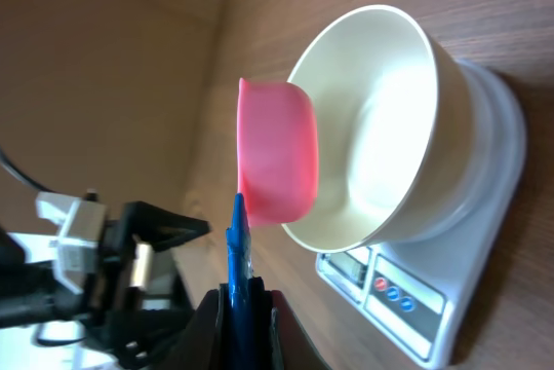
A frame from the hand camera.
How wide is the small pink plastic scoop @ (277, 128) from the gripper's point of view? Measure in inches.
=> roughly 1.3 inches
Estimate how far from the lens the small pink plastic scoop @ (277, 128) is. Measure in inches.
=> roughly 5.3 inches
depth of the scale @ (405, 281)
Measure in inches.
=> roughly 9.9 inches
